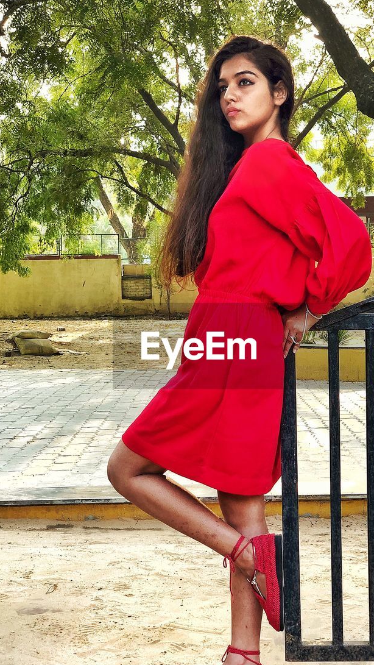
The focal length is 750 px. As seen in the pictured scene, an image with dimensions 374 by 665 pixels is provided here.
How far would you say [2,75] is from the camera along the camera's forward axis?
989 cm

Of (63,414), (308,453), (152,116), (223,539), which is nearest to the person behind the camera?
(223,539)

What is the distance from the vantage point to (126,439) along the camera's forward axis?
2.28m

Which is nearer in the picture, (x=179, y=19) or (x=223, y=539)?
(x=223, y=539)

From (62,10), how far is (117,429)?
5.10 metres

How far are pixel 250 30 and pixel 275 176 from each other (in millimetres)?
10388

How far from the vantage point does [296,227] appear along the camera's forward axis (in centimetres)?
212

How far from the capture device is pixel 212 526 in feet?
7.39

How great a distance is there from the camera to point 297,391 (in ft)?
33.0

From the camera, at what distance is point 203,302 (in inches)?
89.7

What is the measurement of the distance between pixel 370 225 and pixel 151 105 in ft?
35.3

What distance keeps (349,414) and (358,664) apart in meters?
5.36

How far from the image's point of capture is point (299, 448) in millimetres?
6027

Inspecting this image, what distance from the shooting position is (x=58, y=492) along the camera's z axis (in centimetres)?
460

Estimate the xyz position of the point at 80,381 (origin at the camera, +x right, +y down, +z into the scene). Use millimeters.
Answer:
(-1599, 729, 11135)

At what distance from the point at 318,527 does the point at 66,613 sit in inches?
69.2

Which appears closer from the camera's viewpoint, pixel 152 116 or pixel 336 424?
pixel 336 424

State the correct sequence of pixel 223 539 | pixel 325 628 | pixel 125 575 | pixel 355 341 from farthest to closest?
pixel 355 341 > pixel 125 575 > pixel 325 628 > pixel 223 539

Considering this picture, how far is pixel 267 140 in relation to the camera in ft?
7.35

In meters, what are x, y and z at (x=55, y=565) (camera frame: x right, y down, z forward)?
(-0.64, 1.13, 3.59)

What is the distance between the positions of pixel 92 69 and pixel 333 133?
6.26m

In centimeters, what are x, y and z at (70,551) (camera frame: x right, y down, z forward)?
(-60, 113, 381)

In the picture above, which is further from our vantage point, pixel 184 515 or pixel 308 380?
pixel 308 380
